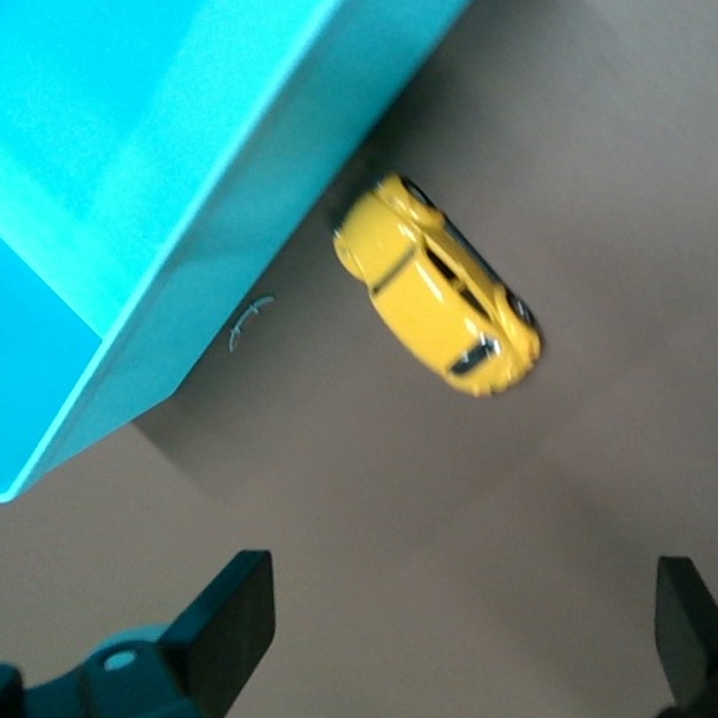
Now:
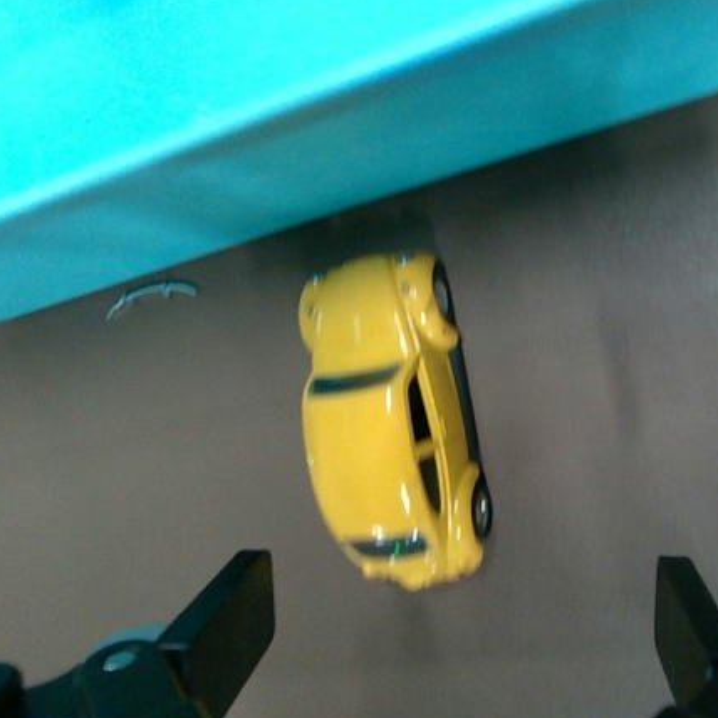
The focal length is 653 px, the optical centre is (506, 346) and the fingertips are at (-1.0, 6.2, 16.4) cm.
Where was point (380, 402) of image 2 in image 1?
[415, 272]
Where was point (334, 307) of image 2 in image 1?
[358, 240]
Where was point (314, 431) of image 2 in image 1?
[388, 315]
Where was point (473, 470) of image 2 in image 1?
[499, 286]
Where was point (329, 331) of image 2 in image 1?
[363, 256]
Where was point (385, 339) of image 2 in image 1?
[396, 237]
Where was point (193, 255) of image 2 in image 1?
[256, 277]
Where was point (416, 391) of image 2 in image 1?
[433, 254]
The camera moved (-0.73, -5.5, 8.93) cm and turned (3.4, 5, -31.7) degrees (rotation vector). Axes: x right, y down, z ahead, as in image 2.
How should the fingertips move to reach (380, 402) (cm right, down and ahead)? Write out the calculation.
Same point in image 1: (415, 272)
Lens distortion: small
Without the rotation = (415, 272) rotated by (-3.4, -5, 31.7) degrees = (402, 256)
Parallax in y = 256 - 402 = -146 px
Pixels from centre = 256 - 346 = -90 px
Depth = (focal length * move down - pixels from centre * move ahead) / parallax = (653 * (-5.5) - (-90) * 8.93) / (-146) = (-3591.5 - (-803.7)) / (-146) = -2787.8 / (-146) = 19.1 cm
Right of the camera = (x - centre x) * depth / focal length = (380 - 506) * 19.1 / 653 = -3.7 cm
Down from the camera = (y - centre y) * depth / focal length = (402 - 346) * 19.1 / 653 = 1.6 cm
From the fingertips = (right, down, depth) - fingertips = (-3.7, 1.6, 19.1) - (-1.0, 6.2, 16.4) = (-2.7, -4.6, 2.7) cm
Between the fingers? no
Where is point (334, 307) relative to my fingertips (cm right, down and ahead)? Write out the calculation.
Same point in image 1: (358, 240)
Lens distortion: small
Without the rotation = (358, 240) rotated by (-3.4, -5, 31.7) degrees = (370, 198)
Parallax in y = 198 - 307 = -109 px
Pixels from centre = 198 - 346 = -148 px
Depth = (focal length * move down - pixels from centre * move ahead) / parallax = (653 * (-5.5) - (-148) * 8.93) / (-109) = (-3591.5 - (-1321.64)) / (-109) = -2269.86 / (-109) = 20.8 cm
Right of the camera = (x - centre x) * depth / focal length = (334 - 506) * 20.8 / 653 = -5.5 cm
Down from the camera = (y - centre y) * depth / focal length = (307 - 346) * 20.8 / 653 = -1.2 cm
From the fingertips = (right, down, depth) - fingertips = (-5.5, -1.2, 20.8) - (-1.0, 6.2, 16.4) = (-4.5, -7.4, 4.4) cm
Between the fingers? no
